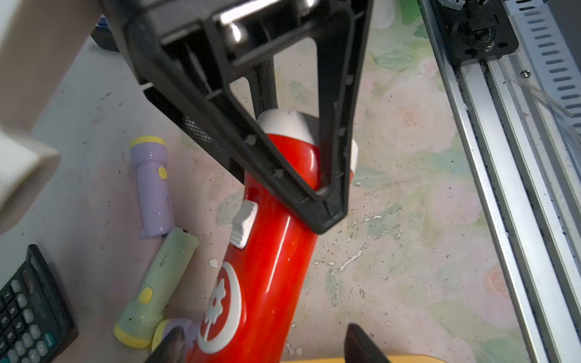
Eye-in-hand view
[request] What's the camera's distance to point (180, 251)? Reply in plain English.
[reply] The z-distance from the camera to point (180, 251) is 27.8 centimeters.
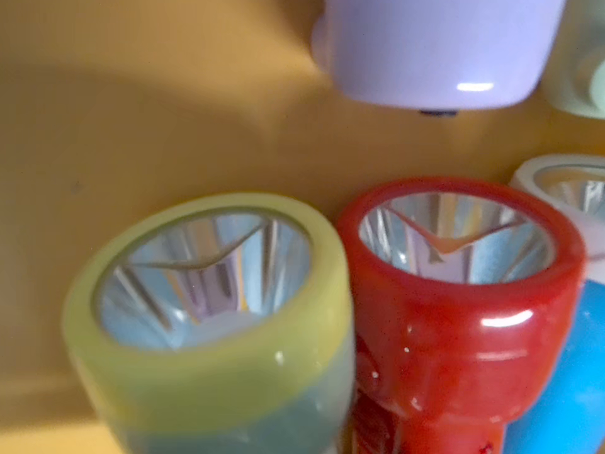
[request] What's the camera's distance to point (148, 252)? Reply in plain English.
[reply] The z-distance from the camera to point (148, 252) is 7.6 centimeters.
